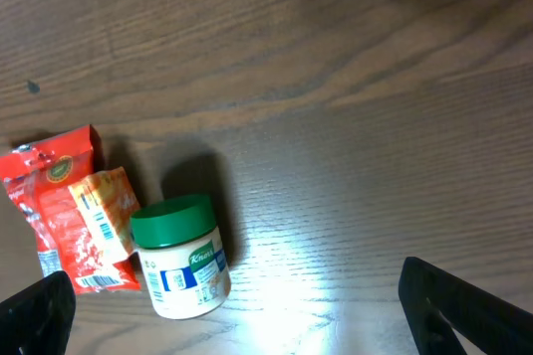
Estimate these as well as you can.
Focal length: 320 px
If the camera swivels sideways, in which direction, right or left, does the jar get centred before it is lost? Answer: Left.
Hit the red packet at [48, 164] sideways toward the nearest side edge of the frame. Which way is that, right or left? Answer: Left.
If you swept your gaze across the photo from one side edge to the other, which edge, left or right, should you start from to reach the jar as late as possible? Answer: Right.
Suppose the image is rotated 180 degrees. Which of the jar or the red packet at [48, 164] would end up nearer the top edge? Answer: The jar.
